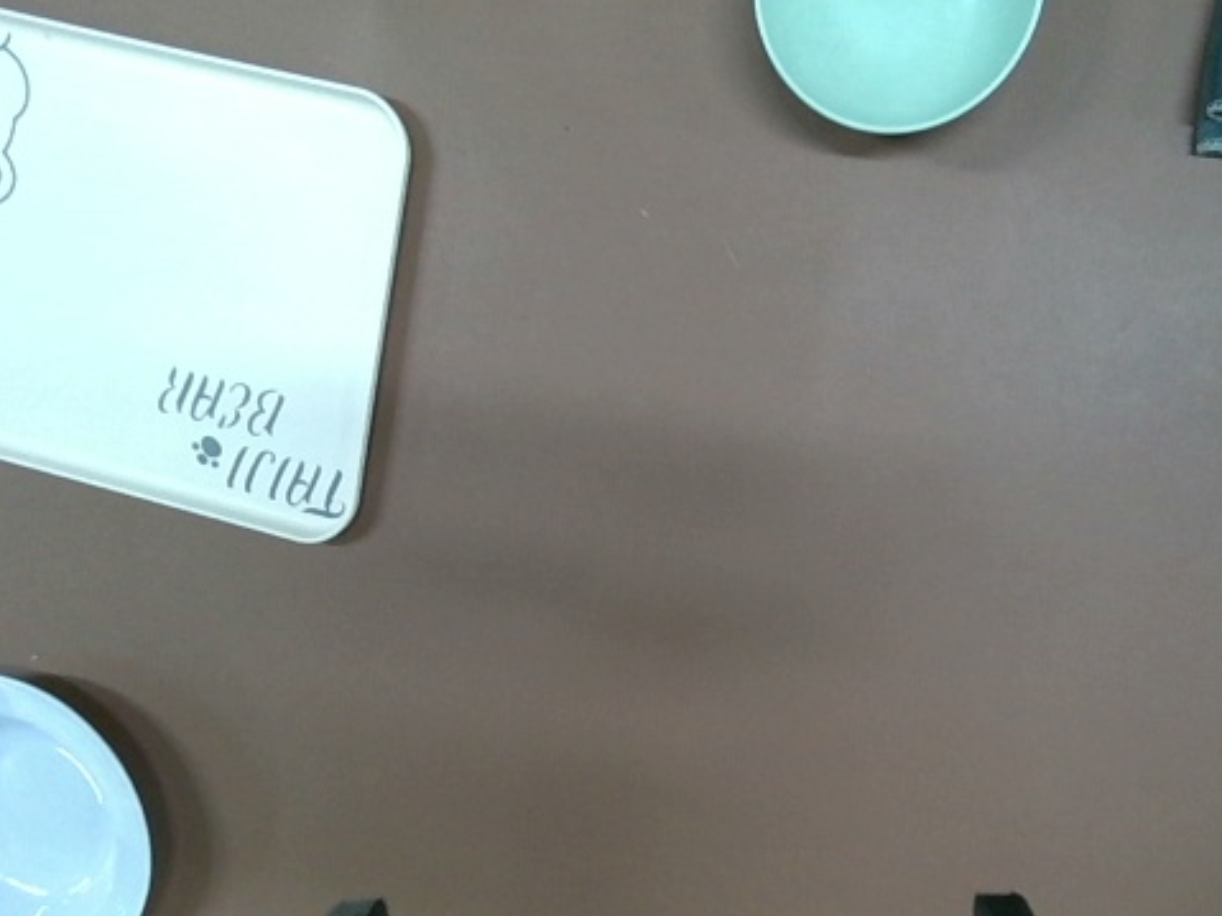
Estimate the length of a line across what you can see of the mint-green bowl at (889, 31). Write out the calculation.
Actual span ≈ 12.7 cm
Opposite edges: (761, 34), (1031, 34)
Apparent span = 1031 − 761 = 270 px
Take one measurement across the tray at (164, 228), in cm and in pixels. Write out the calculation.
Actual span ≈ 27.2 cm
Opposite edges: (91, 484), (188, 51)
Apparent span = √((188 − 91)² + (484 − 51)²) = 444 px
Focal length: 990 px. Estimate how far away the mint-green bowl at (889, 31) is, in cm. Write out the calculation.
Distance from the camera = focal length × actual span / apparent span = 990 × 12.7 / 270 = 46.6 cm
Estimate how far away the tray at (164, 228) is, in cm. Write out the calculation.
Distance from the camera = focal length × actual span / apparent span = 990 × 27.2 / 444 = 60.6 cm
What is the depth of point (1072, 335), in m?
0.522
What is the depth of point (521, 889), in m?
0.636
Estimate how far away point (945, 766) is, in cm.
57.5
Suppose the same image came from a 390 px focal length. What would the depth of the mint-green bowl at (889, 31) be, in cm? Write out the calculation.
Distance from the camera = focal length × actual span / apparent span = 390 × 12.7 / 270 = 18.3 cm
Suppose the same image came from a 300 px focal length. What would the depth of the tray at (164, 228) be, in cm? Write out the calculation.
Distance from the camera = focal length × actual span / apparent span = 300 × 27.2 / 444 = 18.4 cm
